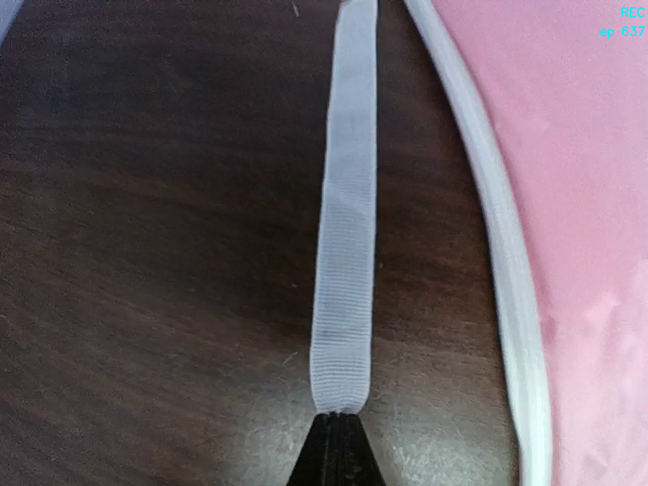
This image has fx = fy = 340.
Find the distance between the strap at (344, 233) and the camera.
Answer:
I'd estimate 0.143 metres.
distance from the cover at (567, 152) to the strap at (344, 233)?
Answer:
I'd say 0.119 metres.
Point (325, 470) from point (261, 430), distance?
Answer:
It's about 0.091 metres.
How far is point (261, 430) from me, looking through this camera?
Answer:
Looks like 0.143 metres.
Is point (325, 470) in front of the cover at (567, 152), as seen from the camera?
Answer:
Yes.
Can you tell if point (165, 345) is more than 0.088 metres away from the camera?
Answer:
Yes.
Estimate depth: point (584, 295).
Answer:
0.135 metres.
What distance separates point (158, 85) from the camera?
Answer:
Roughly 0.141 metres from the viewpoint.
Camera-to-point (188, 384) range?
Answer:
Depth: 0.142 metres.
